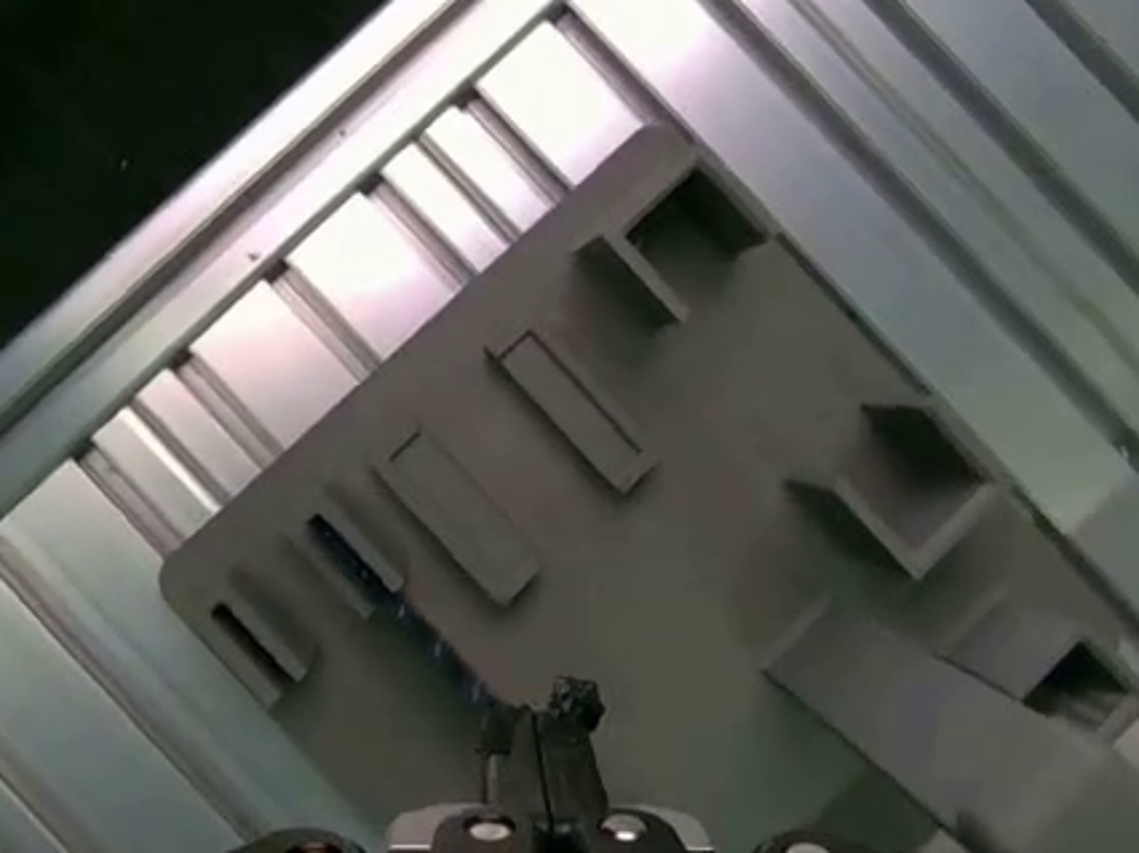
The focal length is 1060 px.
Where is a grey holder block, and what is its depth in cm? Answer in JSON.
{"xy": [1022, 787], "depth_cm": 18.5}
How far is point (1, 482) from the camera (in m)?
0.317
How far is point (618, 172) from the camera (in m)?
0.323
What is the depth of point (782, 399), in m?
0.320
